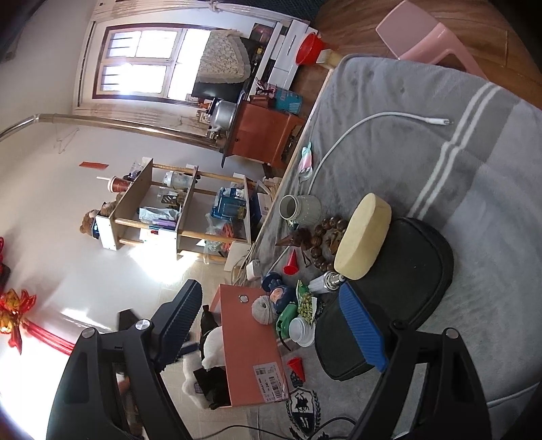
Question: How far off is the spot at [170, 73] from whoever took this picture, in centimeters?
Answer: 167.4 centimeters

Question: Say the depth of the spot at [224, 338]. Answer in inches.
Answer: 14.9 inches

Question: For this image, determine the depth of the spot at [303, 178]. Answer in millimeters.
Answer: 415 millimeters

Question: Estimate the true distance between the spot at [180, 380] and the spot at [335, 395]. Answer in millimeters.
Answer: 570 millimeters

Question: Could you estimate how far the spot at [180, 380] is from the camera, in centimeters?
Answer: 51.0 centimeters

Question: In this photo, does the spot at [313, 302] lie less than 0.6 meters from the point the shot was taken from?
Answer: Yes

